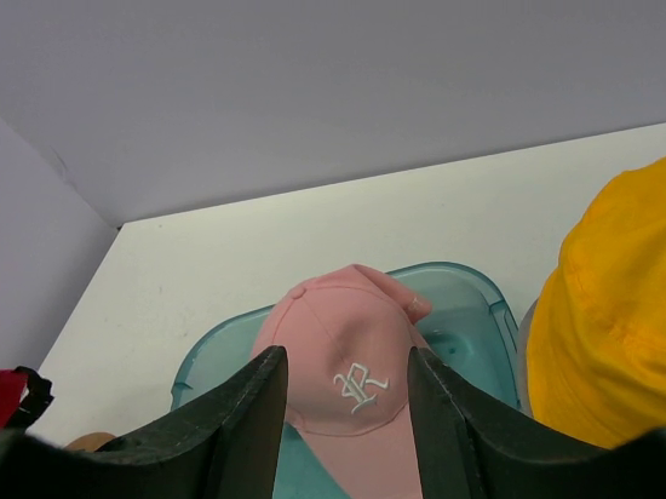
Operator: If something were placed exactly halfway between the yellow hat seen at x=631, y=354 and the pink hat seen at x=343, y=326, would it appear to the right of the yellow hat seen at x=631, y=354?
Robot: no
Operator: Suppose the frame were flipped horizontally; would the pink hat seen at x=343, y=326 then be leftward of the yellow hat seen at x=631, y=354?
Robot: no
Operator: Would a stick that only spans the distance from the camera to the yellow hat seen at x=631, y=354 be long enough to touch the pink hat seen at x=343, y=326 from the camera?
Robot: no
